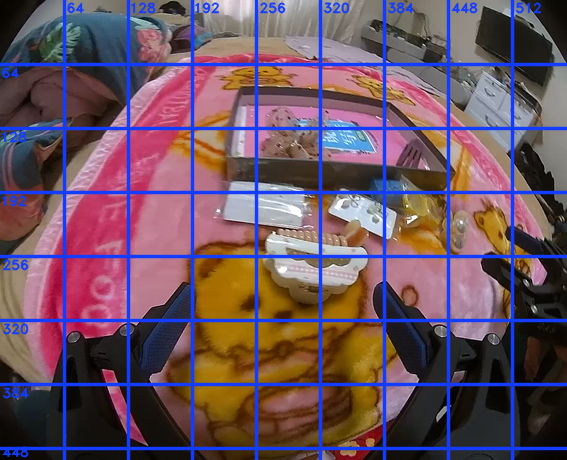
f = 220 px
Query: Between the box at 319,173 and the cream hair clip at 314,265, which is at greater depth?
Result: Depth comparison of the box at 319,173 and the cream hair clip at 314,265: the farther is the box.
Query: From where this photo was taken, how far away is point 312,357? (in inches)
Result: The distance from the camera to point 312,357 is 5.2 inches.
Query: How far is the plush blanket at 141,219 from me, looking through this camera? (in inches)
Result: Seen from the camera, the plush blanket at 141,219 lies at a depth of 7.4 inches.
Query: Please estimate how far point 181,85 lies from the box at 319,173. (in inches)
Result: Point 181,85 and the box at 319,173 sit about 18.1 inches from each other.
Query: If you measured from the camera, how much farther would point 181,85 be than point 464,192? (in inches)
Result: The distance from the camera to point 181,85 exceeds that to point 464,192 by 5.8 inches.
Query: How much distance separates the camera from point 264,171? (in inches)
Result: The z-distance from the camera to point 264,171 is 8.0 inches.
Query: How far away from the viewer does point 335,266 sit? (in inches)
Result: The depth of point 335,266 is 5.9 inches.
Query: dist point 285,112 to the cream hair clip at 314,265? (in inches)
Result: Measured point to point, point 285,112 and the cream hair clip at 314,265 are 7.8 inches apart.
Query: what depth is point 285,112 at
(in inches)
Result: The estimated depth of point 285,112 from the camera is 9.8 inches.
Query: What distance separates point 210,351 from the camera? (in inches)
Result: The distance between the camera and point 210,351 comes out to 5.0 inches.
